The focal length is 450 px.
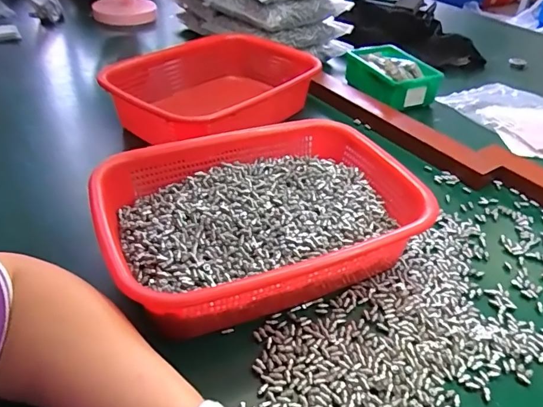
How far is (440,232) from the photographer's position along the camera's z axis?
47.4 centimetres

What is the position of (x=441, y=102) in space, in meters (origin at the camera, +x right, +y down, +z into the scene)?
(0.277, -0.164, 0.724)

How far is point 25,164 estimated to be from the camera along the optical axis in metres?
1.099

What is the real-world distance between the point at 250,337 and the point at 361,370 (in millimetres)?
91

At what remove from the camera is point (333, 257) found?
1.113ft

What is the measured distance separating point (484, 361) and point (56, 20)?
100.4 cm

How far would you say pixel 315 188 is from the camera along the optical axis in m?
0.460

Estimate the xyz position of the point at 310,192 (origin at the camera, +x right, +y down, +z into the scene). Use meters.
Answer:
(0.041, -0.012, 0.457)

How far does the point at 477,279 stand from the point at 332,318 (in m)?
0.156

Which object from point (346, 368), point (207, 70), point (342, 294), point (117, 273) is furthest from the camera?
point (207, 70)

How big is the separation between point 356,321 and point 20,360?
25.1 centimetres

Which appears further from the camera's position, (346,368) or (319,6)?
(319,6)

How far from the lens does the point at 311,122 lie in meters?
0.509

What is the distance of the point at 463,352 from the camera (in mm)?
355

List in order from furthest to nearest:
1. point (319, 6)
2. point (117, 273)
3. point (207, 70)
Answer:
point (319, 6) → point (207, 70) → point (117, 273)

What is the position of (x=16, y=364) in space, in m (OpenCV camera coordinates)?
(-0.162, 0.103, 0.286)

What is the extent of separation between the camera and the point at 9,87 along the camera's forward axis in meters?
0.941

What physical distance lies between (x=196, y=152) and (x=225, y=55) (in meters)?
0.315

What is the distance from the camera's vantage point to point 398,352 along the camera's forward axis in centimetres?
35.1

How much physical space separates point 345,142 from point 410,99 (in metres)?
0.257

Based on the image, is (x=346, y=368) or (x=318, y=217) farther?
(x=318, y=217)

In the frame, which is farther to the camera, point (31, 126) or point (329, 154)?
point (31, 126)

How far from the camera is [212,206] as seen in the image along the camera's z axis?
0.422m
